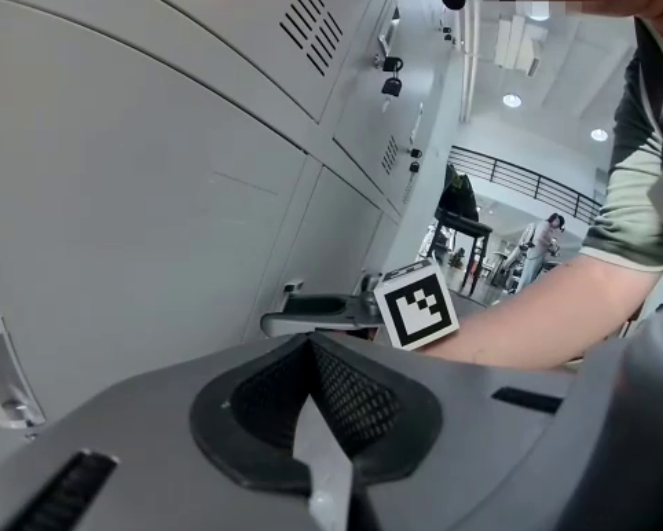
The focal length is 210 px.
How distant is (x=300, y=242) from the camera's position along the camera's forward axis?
0.783 ft

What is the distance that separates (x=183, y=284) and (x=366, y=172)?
0.959 feet

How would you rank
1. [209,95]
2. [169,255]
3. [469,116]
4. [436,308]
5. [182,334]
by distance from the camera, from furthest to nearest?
[469,116]
[436,308]
[182,334]
[169,255]
[209,95]

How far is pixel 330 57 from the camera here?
140 millimetres

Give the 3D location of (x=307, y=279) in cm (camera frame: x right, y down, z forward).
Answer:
(-3.4, 2.1, 29.7)

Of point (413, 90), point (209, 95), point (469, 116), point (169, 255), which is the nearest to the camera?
point (209, 95)

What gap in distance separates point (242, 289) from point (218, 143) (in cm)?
13.4

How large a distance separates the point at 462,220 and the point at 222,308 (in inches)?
55.43

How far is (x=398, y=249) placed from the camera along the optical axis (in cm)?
83.3

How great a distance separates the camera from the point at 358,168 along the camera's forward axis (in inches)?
11.01

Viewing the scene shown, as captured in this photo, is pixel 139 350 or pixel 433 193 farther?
pixel 433 193

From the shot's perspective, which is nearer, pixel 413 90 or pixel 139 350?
pixel 139 350

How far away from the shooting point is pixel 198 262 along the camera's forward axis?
13.5 centimetres

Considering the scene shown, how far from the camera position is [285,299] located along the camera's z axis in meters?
0.27

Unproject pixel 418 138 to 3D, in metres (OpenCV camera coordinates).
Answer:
(0.253, -0.343, 0.502)

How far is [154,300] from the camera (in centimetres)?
11.6

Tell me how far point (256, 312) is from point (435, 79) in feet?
2.53

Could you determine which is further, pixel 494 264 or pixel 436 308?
pixel 494 264

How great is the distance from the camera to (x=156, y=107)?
2.56 inches

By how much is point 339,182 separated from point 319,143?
70mm

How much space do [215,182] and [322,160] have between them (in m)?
0.12

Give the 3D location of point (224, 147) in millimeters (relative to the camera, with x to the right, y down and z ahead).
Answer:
(-68, -76, 111)

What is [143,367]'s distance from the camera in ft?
0.41
